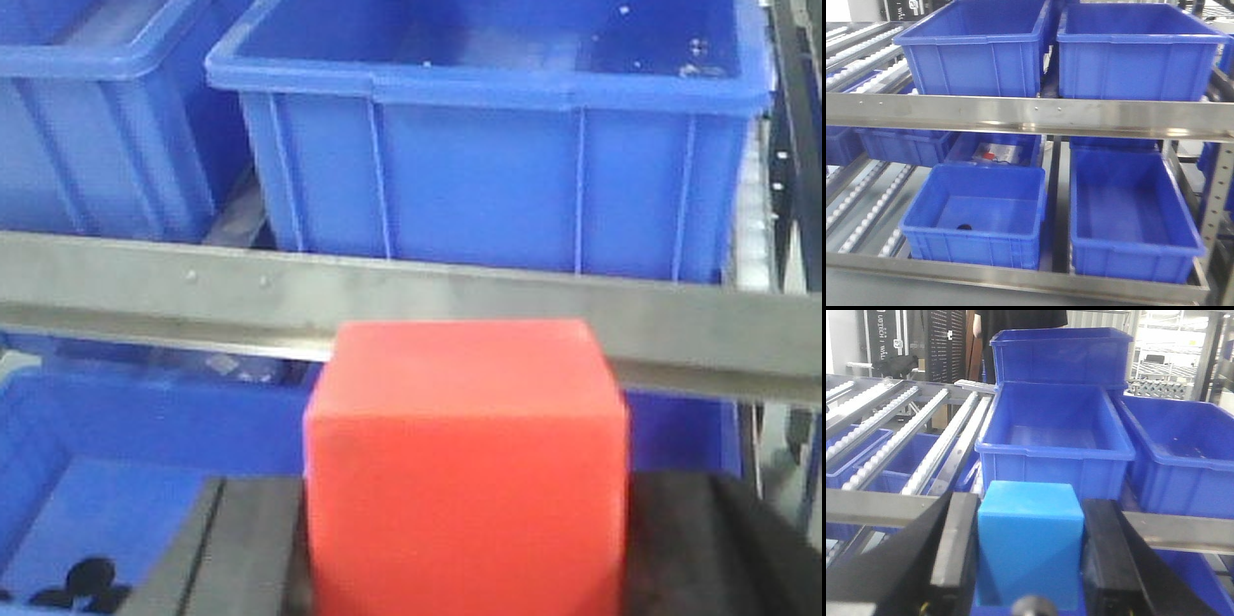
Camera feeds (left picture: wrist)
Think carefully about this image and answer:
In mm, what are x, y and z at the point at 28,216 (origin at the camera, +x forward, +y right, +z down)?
(770, -291, -71)

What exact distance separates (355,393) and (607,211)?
56.9cm

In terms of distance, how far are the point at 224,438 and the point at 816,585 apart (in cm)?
143.0

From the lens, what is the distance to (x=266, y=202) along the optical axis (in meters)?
0.741

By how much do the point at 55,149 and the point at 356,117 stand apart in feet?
0.760

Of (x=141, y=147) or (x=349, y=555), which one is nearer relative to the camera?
(x=349, y=555)

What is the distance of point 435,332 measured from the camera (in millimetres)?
122

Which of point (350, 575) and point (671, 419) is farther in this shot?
point (671, 419)

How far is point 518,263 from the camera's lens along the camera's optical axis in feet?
2.311

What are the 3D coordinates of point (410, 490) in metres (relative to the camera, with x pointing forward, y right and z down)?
(0.101, 0.000, 0.019)

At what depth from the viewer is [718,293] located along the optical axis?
0.658 meters

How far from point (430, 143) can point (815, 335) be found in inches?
11.78

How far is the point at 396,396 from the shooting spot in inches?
4.00

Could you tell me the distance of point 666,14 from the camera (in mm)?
1226

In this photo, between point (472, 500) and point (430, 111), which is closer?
point (472, 500)

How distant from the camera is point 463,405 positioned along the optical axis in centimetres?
9.9

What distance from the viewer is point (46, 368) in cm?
149.5

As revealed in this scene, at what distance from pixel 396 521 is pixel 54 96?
0.652 meters

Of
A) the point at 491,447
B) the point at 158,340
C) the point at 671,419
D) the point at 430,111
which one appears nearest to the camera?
the point at 491,447

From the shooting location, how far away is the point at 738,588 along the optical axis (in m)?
0.089

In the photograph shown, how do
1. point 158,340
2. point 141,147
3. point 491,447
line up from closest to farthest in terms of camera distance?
point 491,447 → point 141,147 → point 158,340

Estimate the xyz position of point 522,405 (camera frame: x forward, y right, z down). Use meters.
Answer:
(0.099, 0.011, 0.010)

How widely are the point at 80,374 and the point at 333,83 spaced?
978 mm
